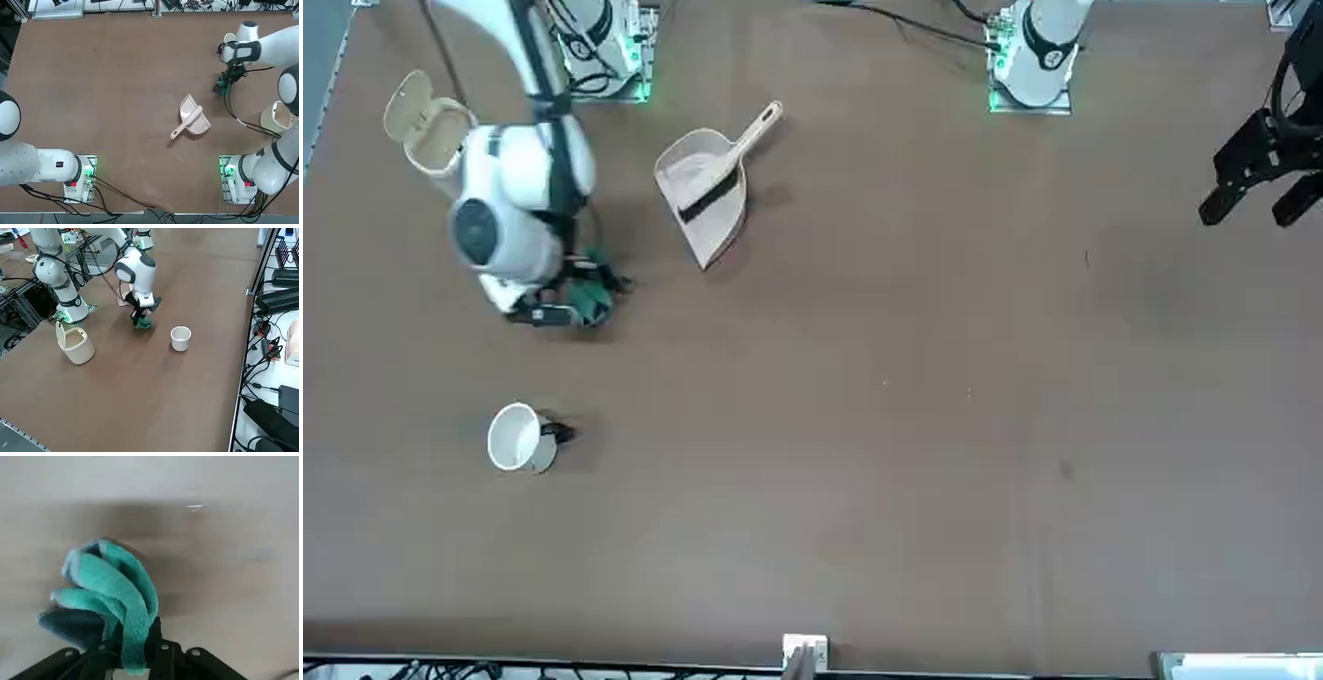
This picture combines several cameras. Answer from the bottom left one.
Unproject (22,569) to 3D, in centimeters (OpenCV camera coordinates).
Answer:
(-12.4, -0.1, 17.3)

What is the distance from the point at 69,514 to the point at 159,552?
0.087 metres

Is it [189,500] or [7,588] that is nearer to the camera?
[189,500]

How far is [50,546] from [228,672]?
16.8cm

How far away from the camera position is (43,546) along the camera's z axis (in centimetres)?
16.5

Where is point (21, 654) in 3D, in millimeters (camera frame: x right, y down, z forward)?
(-159, 104, 220)

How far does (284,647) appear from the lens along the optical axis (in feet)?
0.818

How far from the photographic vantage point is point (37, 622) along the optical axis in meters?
0.200

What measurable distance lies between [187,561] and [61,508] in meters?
0.124

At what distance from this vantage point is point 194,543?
0.572ft

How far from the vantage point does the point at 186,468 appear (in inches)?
5.75

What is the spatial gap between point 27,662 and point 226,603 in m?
0.257

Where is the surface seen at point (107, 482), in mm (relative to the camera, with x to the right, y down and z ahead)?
(-36, -71, 146)

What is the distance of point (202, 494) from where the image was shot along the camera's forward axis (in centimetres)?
15.6

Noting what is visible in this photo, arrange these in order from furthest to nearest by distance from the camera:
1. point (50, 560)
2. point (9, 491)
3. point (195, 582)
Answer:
point (195, 582) → point (50, 560) → point (9, 491)

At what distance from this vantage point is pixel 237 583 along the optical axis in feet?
0.648

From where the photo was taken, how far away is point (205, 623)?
219 mm

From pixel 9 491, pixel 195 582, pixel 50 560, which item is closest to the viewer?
pixel 9 491

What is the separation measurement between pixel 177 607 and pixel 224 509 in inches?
4.40

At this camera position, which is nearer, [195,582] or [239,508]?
[239,508]

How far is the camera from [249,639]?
9.35 inches

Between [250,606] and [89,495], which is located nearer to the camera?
[89,495]

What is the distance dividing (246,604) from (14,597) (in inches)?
10.06
